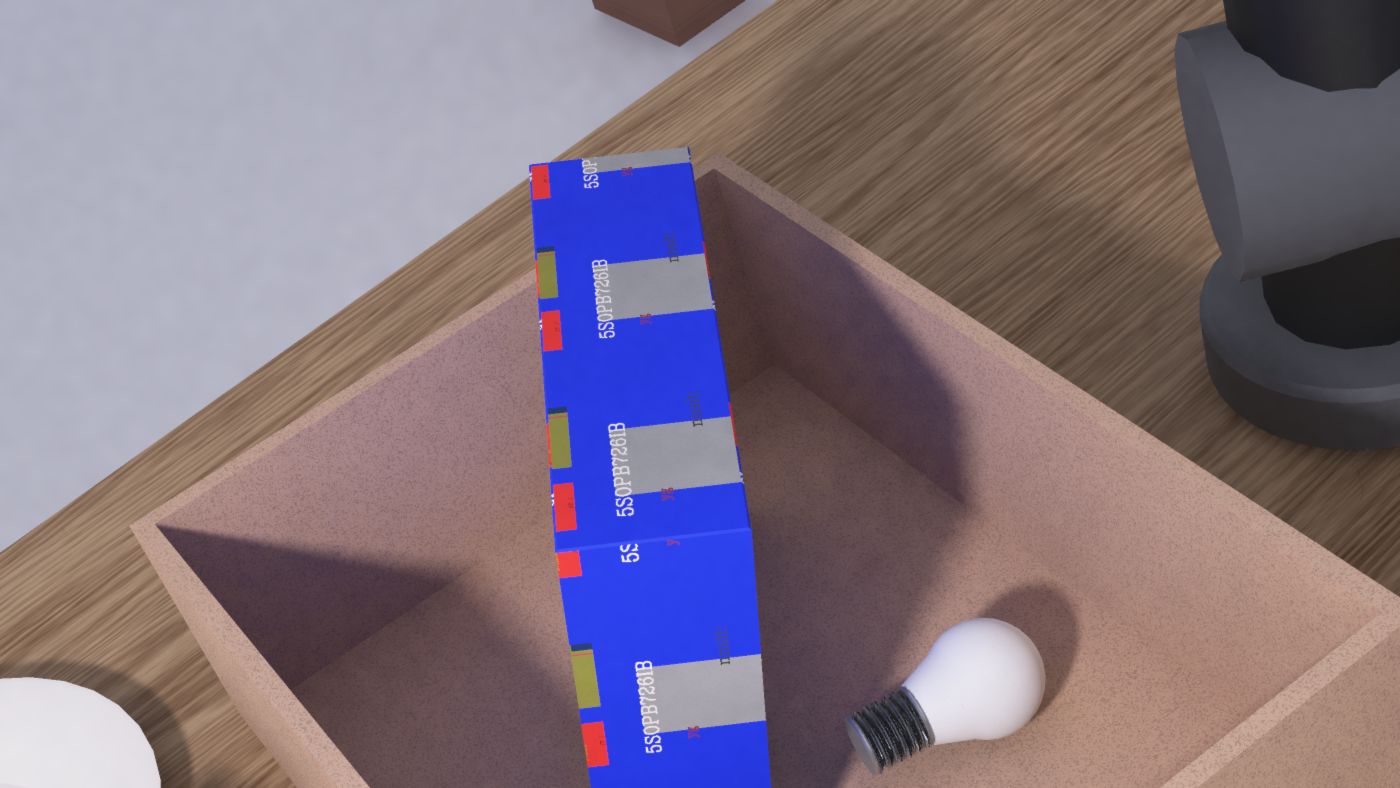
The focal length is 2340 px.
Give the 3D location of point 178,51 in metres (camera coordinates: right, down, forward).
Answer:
(-0.642, -0.422, 2.878)

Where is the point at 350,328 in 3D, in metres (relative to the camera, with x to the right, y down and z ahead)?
(-0.180, -0.034, 1.207)

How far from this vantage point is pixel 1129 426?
0.84m

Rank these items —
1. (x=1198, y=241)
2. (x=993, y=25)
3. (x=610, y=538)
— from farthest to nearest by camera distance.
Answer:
(x=993, y=25) > (x=1198, y=241) > (x=610, y=538)

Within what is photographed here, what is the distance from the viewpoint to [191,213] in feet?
8.53

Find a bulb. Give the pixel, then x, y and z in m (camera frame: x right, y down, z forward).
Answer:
[954, 695], at (0.095, 0.113, 0.876)

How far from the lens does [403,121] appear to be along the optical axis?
263.1 cm

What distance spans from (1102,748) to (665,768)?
18.1cm

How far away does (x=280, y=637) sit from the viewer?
1002 millimetres

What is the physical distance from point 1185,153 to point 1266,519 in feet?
1.27

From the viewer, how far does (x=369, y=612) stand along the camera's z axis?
1.02 metres

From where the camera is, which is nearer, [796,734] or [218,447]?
[796,734]

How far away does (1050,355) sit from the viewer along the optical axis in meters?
1.06

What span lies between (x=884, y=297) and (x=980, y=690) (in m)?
0.17

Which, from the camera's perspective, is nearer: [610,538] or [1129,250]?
[610,538]

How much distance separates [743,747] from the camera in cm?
80.8

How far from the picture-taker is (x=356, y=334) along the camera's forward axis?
1.20 meters

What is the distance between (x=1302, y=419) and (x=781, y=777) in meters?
0.26
